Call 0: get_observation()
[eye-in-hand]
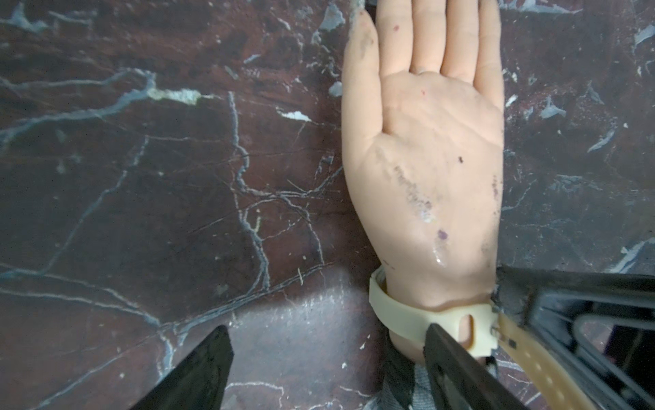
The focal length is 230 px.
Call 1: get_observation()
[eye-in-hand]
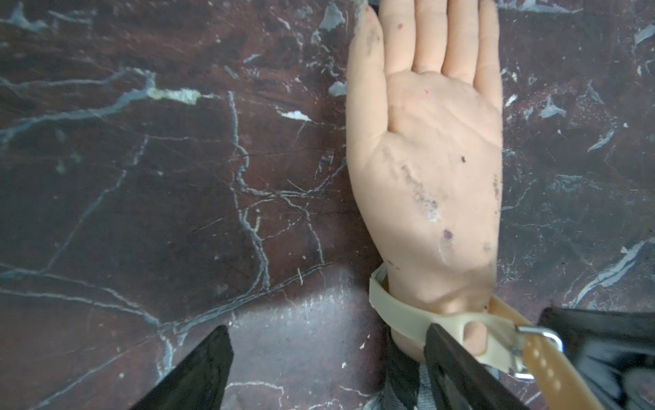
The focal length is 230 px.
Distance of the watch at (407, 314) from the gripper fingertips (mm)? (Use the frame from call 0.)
Approx. 37 mm
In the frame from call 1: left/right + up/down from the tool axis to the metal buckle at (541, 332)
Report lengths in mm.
Right by 79 mm; up by 11 mm
